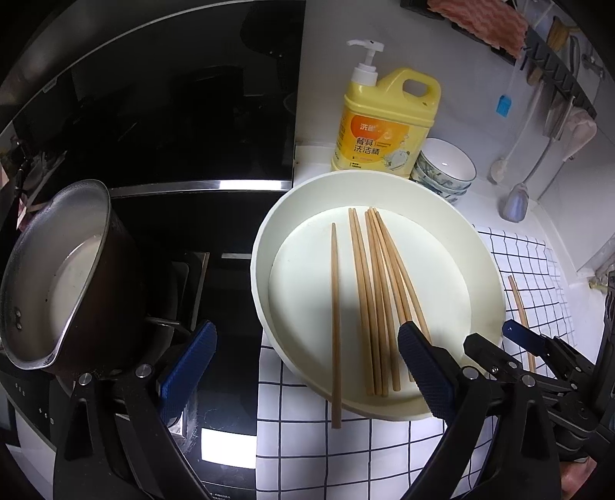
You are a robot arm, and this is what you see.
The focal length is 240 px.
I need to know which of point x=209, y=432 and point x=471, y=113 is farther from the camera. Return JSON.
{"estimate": "point x=471, y=113"}
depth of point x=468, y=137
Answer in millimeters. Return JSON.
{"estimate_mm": 356}
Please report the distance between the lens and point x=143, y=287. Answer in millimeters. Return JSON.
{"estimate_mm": 188}
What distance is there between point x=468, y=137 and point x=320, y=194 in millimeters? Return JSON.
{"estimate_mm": 361}
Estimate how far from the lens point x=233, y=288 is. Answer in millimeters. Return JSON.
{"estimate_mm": 274}
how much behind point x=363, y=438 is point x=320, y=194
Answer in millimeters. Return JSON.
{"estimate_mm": 106}
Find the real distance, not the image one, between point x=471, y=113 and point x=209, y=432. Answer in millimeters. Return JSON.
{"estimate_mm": 631}
